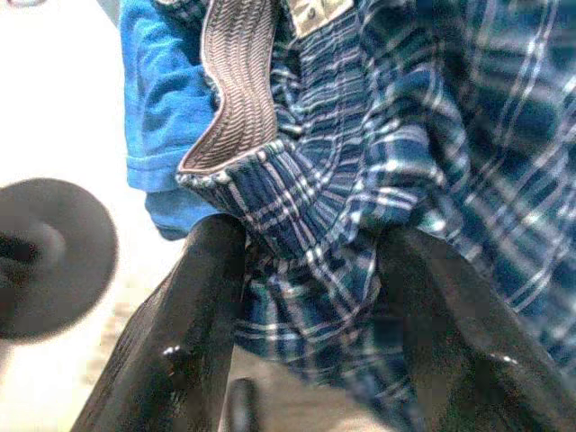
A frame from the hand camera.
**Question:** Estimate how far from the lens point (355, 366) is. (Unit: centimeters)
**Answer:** 9.5 cm

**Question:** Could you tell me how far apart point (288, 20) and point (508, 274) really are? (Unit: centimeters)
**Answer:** 10.7 cm

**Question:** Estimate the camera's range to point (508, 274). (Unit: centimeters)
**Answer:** 9.2 cm

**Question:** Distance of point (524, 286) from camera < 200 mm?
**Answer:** yep

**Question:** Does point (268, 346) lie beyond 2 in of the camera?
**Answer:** yep

